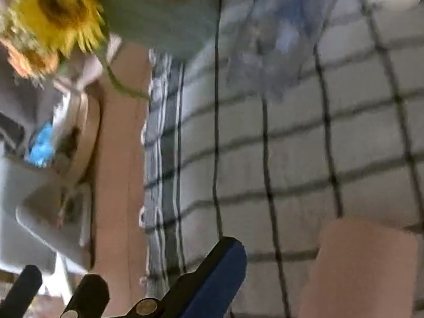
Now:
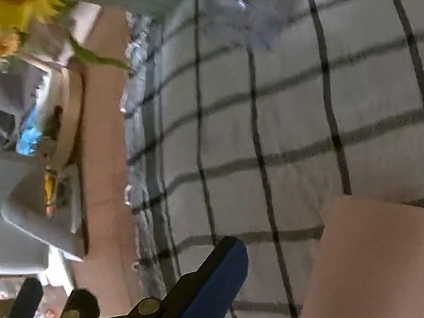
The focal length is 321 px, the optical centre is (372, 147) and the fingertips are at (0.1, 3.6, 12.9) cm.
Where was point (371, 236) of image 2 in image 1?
[357, 249]
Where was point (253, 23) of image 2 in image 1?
[268, 77]
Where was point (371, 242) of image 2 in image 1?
[357, 254]
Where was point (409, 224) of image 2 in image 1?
[392, 243]
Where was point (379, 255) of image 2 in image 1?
[362, 264]
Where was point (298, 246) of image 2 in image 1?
[297, 266]
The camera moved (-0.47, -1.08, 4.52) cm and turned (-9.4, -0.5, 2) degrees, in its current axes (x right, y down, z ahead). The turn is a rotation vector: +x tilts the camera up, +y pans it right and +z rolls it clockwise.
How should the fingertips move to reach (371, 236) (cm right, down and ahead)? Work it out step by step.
In image 1: (357, 249)
Lens distortion: small
Corrected for the turn = (357, 249) rotated by (9.4, 0.5, -2) degrees = (363, 194)
Shift in y = 194 − 236 = -42 px
Pixels from centre = 194 − 147 = 47 px
Depth = (focal length × move down − pixels from centre × move ahead) ÷ shift = (321 × (-1.08) − 47 × 4.52) ÷ (-42) = (-346.68 − 212.44) ÷ (-42) = -559.12 ÷ (-42) = 13.3 cm
Right of the camera = (x − centre x) × depth ÷ focal length = (371 − 372) × 13.3 ÷ 321 = 0.0 cm
Down from the camera = (y − centre y) × depth ÷ focal length = (236 − 147) × 13.3 ÷ 321 = 3.7 cm
Offset = (right, down, depth) − fingertips = (0.0, 3.7, 13.3) − (0.1, 3.6, 12.9) = (-0.1, 0.1, 0.4) cm
Between the fingers? yes
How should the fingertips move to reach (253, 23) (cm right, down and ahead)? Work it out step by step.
In image 1: (268, 77)
Lens distortion: too large to triangulate
Estimated depth ≈ 19.5 cm
Right of the camera ≈ -8.1 cm
Down from the camera ≈ -8.4 cm
Offset = (right, down, depth) − fingertips = (-8.1, -8.4, 19.5) − (0.1, 3.6, 12.9) = (-8.2, -12.0, 6.6) cm
Between the fingers? no
